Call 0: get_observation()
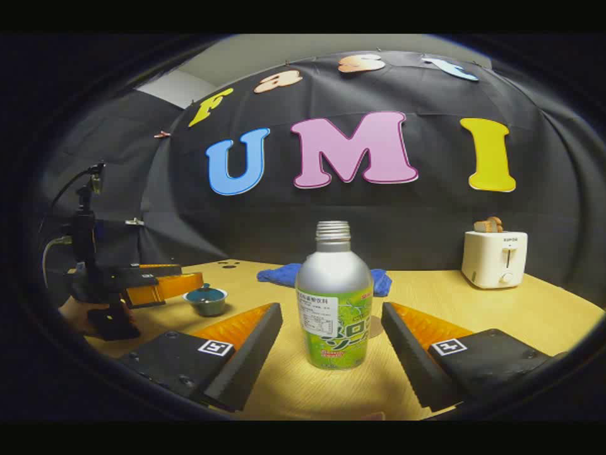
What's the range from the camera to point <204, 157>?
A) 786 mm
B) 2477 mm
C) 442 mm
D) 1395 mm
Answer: A
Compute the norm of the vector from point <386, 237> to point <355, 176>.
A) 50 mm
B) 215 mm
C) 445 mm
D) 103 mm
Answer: B
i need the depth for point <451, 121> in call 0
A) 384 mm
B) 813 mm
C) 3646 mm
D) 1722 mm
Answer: A
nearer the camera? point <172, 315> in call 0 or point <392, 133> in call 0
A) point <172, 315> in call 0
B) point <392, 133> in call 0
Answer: A
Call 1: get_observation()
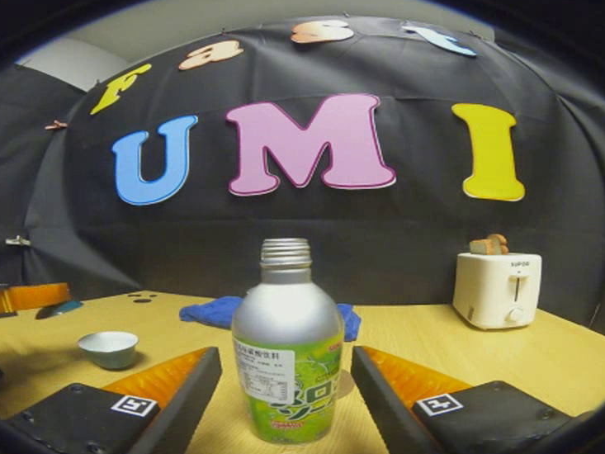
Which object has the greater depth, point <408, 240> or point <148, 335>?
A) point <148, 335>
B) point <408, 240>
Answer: B
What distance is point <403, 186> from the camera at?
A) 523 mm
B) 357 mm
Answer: A
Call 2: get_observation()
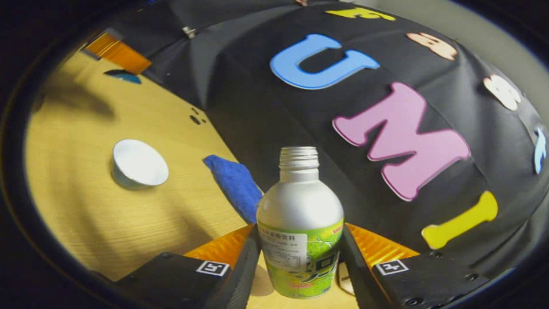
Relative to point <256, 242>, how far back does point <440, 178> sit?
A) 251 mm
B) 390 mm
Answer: A
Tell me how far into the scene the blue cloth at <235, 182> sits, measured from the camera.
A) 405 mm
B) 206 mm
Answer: A
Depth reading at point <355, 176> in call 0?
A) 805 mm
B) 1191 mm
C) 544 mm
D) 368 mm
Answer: C
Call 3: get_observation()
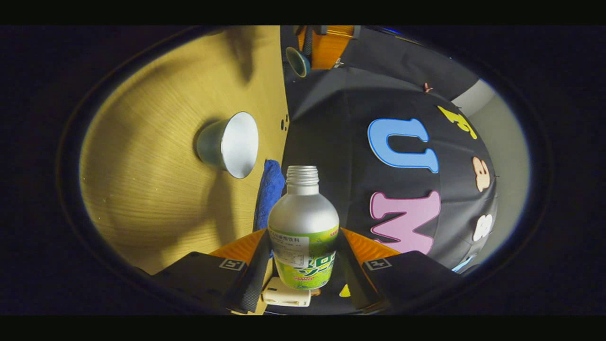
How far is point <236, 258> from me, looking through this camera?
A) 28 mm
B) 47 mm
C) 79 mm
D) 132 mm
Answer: C
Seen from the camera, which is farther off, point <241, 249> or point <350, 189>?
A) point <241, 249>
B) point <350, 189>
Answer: B
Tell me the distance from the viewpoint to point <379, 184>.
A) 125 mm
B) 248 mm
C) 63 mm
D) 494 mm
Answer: D
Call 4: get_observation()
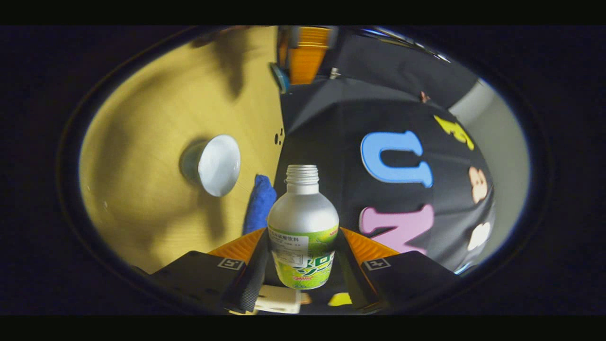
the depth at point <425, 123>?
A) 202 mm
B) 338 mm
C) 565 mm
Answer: C
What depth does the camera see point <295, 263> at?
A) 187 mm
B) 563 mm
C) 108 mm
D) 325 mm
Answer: C
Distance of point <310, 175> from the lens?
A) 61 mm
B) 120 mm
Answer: B
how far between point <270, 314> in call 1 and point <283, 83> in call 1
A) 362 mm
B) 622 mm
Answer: B
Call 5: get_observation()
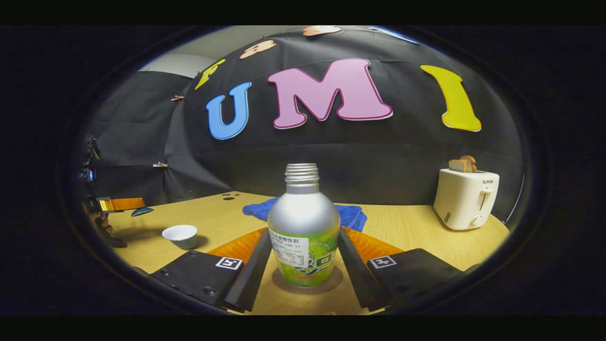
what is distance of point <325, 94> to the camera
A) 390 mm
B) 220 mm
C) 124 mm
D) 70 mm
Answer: A
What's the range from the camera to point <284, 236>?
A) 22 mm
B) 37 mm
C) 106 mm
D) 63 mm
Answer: C
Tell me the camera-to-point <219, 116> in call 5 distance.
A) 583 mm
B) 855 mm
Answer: A
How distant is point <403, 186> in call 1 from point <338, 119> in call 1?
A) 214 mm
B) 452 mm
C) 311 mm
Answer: A
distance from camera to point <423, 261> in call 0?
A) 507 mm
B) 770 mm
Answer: A
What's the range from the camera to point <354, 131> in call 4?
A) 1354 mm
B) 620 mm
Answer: B
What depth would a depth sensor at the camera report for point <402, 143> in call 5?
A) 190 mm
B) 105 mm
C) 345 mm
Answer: C
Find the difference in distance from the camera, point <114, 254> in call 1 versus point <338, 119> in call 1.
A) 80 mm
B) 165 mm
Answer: B
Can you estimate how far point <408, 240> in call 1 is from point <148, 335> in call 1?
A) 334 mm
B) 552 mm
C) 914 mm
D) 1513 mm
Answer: B
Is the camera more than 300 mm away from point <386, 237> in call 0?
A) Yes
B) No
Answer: A
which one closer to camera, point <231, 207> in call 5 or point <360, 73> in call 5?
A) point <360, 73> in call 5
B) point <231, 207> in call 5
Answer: A
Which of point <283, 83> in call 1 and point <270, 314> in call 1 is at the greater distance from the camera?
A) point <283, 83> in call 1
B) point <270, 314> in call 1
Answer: A
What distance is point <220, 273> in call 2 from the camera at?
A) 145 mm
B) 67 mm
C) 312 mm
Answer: B
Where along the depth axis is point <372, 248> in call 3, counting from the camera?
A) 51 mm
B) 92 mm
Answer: B
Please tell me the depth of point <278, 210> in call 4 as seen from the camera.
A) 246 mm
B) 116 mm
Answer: B
